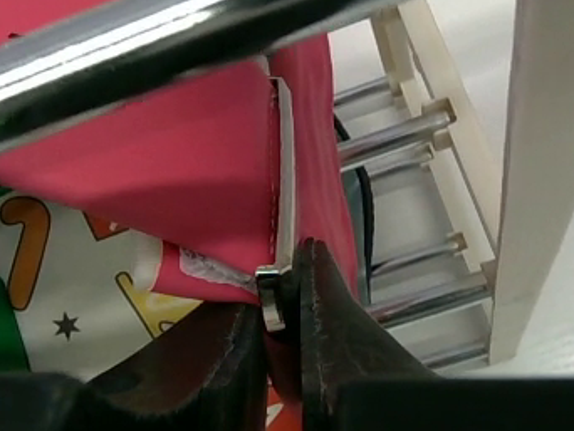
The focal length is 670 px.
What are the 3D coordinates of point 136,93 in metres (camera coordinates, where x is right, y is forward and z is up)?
(-0.015, 0.065, 0.012)

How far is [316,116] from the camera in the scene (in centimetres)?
14.9

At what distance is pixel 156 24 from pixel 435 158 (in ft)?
1.131

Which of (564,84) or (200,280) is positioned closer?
(564,84)

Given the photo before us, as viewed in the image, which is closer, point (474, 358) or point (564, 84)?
point (564, 84)

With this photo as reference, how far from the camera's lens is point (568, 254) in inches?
14.99

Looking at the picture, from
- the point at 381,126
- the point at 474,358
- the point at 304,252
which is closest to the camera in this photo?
the point at 304,252

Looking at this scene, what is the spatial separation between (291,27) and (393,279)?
35.1 cm

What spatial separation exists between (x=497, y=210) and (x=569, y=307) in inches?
7.90

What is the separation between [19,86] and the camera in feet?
0.208

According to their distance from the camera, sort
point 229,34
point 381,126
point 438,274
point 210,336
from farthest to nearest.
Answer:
point 381,126
point 438,274
point 210,336
point 229,34

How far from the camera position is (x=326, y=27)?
0.062 meters

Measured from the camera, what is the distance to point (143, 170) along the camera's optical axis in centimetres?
10.4

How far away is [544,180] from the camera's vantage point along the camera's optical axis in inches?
4.29

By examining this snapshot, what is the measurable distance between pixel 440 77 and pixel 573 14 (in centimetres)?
15.9

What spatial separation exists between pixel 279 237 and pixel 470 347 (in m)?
0.282

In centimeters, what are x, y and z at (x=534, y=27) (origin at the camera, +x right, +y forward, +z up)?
(2.5, 6.6, 1.9)

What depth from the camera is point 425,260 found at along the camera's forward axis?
0.400m

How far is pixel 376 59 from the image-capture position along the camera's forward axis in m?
0.437

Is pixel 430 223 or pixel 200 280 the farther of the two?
pixel 430 223

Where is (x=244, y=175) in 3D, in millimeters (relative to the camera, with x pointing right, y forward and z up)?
(-7, 111, 7)

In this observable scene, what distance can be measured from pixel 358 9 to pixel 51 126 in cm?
3.3

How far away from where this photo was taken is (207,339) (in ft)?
0.304
